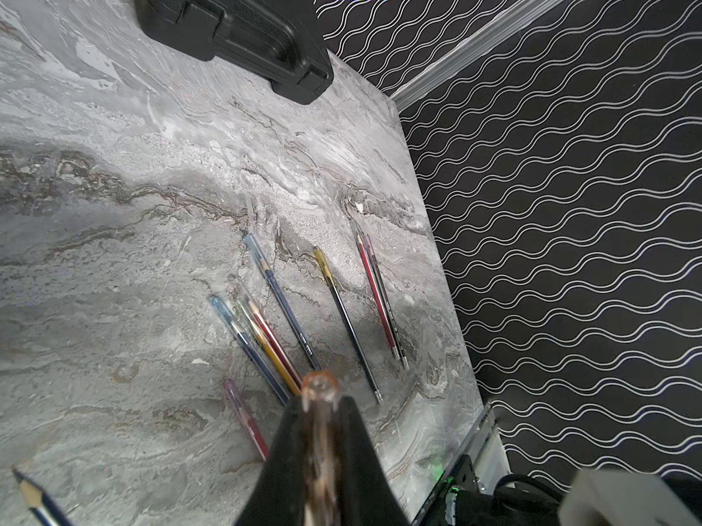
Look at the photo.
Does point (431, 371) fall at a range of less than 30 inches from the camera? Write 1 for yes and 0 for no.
1
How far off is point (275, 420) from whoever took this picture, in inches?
10.4
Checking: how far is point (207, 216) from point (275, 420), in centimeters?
18.4
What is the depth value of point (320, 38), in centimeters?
38.8
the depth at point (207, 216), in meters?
0.260
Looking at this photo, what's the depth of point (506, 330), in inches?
26.5
